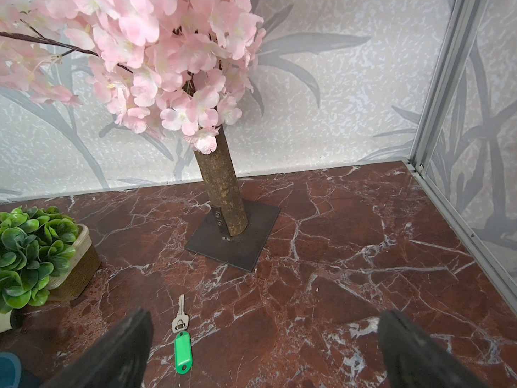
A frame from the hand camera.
Hey, is the green tag within 22 inches of your fingertips right now? (Y/N) -> Y.
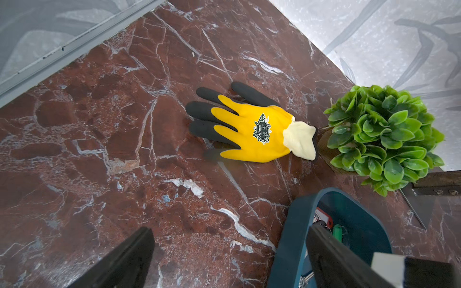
Hey, is the glove within 12 inches of your fingertips right now? (Y/N) -> Y.
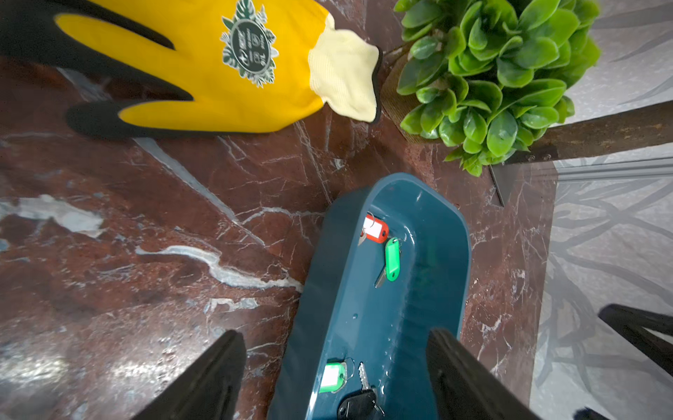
Hey, is the green-tagged key at <393, 242> within 4.7 inches of your fingertips right now? (Y/N) -> N.
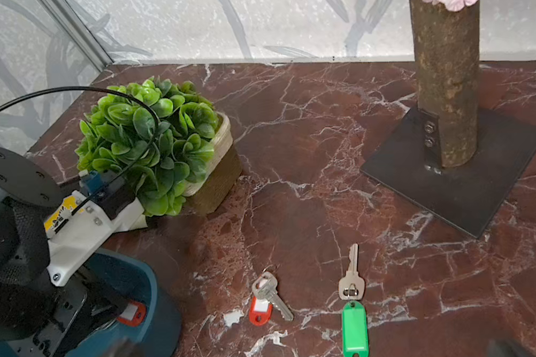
Hey, is the green-tagged key within 4.9 inches of your fingertips right now? (Y/N) -> N.
